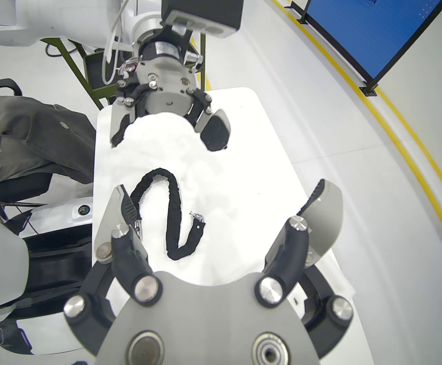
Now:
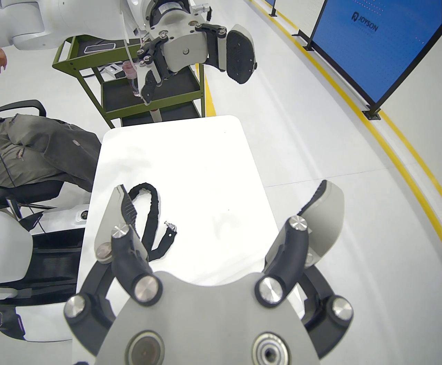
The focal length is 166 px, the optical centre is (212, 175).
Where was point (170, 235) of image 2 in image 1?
[198, 227]
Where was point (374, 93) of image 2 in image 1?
[372, 69]
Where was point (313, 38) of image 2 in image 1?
[307, 10]
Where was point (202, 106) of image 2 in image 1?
[202, 80]
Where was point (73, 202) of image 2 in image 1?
[65, 196]
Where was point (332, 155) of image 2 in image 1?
[333, 133]
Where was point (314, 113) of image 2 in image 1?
[313, 90]
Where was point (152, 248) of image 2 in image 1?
[179, 243]
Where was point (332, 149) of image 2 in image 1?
[333, 127]
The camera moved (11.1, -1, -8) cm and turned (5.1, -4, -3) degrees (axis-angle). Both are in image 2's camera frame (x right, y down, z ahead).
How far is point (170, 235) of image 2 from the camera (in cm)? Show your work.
Same point in image 1: (198, 227)
Lens distortion: small
Without the rotation = (198, 227) rotated by (-5.1, 4, 3) degrees = (206, 243)
Shift in x = 206 − 170 = 36 px
Pixels from centre = 206 − 212 = -6 px
Depth = (focal length × move right − pixels from centre × move ahead) / shift = (166 × 11.1 − (-6) × (-8)) / 36 = (1842.6 − 48) / 36 = 1794.6 / 36 = 49.8 cm
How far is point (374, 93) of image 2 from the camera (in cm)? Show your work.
Same point in image 1: (372, 69)
Lens distortion: too large to triangulate
Depth by eye ≈ 163.4 cm
